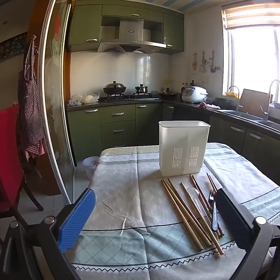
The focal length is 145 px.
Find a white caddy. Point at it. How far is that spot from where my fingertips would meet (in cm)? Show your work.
Where the fingertips would meet: pixel (154, 187), depth ≈ 13.1 cm
White caddy: pixel (183, 150), depth ≈ 40.8 cm
Forward = object depth − fingertip depth = 40.8 − 13.1 = 27.7 cm
Right of the fingertips ≈ 8.2 cm
Down from the fingertips ≈ -3.4 cm
Straight-line distance = √(forward² + right² + down²) = √(27.7² + 8.2² + (-3.4)²) = 29.1 cm
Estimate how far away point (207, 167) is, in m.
0.49
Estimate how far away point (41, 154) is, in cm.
100.1
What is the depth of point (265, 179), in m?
0.40
